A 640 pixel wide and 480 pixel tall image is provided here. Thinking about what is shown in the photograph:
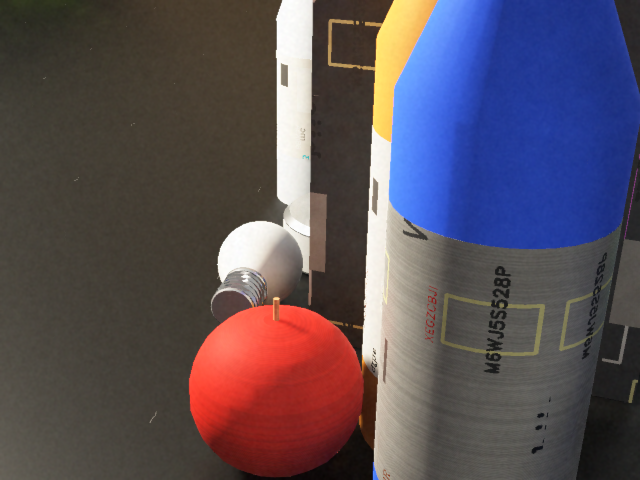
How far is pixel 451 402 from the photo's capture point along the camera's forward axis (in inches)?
11.03

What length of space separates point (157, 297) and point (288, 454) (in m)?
0.20

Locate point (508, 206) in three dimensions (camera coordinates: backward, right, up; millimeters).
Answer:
(-248, 54, 10)

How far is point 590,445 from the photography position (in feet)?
1.34

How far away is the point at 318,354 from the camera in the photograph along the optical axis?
0.36 m

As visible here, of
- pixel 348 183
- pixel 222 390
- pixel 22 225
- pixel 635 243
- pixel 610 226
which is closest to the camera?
pixel 610 226

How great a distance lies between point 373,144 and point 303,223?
0.20 meters

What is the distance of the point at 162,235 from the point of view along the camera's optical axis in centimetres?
61.2

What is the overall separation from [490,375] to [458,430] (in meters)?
0.02

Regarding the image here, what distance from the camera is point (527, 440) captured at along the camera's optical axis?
28.3 centimetres

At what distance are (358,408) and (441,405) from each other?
94mm

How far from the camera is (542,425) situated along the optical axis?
0.28 metres

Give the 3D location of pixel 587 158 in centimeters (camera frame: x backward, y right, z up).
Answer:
(-24.3, 7.5, 2.3)

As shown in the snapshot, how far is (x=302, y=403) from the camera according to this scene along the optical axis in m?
0.35

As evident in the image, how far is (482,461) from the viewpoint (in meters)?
0.29

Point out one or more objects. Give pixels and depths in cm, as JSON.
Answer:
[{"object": "bulb", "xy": [256, 268], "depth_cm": 48.6}]

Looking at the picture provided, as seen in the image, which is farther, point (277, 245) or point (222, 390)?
point (277, 245)

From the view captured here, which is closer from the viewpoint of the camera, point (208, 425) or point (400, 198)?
point (400, 198)
